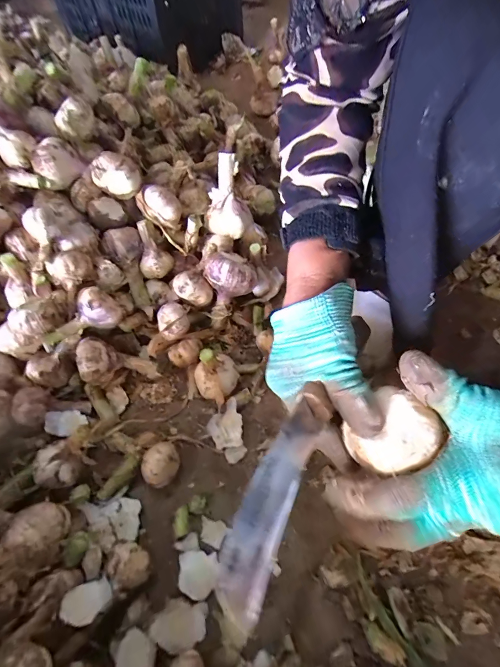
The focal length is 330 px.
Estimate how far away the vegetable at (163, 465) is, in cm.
36.5
